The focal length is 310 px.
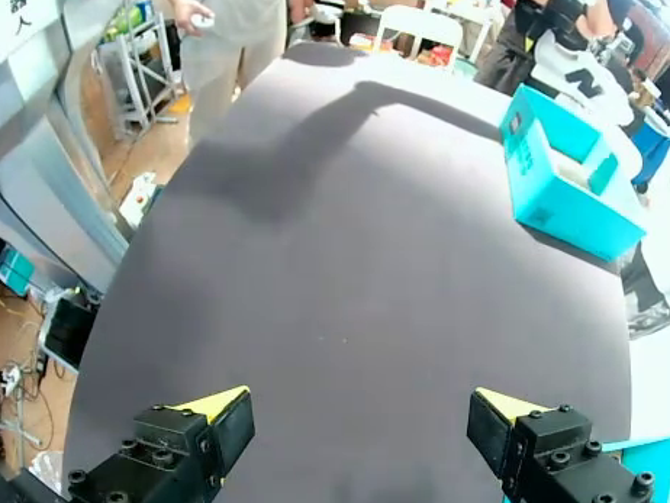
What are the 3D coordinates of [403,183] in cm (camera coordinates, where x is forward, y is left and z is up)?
(52.9, -12.1, 12.4)

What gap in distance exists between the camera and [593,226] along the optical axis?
1.438 feet

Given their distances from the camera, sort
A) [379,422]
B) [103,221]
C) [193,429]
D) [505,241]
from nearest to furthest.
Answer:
[193,429] < [379,422] < [505,241] < [103,221]

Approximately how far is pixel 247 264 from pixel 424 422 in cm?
32.2

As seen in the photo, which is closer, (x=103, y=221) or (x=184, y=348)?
(x=184, y=348)

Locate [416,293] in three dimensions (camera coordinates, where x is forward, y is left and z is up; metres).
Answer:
(0.422, -0.117, -0.059)

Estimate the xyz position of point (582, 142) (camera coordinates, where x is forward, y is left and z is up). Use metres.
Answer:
(0.618, -0.686, 0.337)

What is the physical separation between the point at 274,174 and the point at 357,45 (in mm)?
1724

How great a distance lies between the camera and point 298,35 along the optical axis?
1561 millimetres

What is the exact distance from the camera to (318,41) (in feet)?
7.802

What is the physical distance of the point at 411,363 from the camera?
14.54 inches

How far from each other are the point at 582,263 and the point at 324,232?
53.0 centimetres

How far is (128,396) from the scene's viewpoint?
1.020 feet

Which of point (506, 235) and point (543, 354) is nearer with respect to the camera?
point (543, 354)

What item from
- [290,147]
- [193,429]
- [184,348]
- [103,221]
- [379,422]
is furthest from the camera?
[103,221]

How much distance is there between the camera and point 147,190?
3.176 feet

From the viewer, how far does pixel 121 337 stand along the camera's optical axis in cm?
35.1

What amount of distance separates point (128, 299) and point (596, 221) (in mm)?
822

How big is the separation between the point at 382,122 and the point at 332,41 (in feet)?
7.996

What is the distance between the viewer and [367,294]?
0.415m

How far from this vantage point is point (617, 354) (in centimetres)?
38.3

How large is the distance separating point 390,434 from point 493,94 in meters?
0.983
